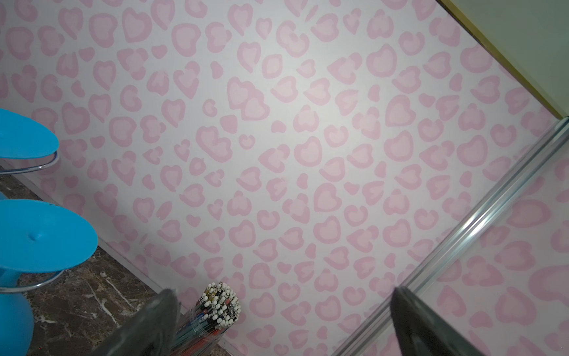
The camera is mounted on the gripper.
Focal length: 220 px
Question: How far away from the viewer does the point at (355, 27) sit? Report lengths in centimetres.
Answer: About 50.8 centimeters

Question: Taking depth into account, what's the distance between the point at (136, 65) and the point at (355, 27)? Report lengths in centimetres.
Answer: About 52.9 centimeters

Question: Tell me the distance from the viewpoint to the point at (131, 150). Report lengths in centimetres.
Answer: About 55.5 centimeters

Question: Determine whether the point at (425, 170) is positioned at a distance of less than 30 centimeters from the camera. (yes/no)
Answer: No

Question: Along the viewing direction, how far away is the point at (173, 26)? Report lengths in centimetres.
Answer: About 51.5 centimeters

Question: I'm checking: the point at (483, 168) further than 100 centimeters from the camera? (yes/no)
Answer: No

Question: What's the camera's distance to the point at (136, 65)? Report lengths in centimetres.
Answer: About 52.7 centimeters

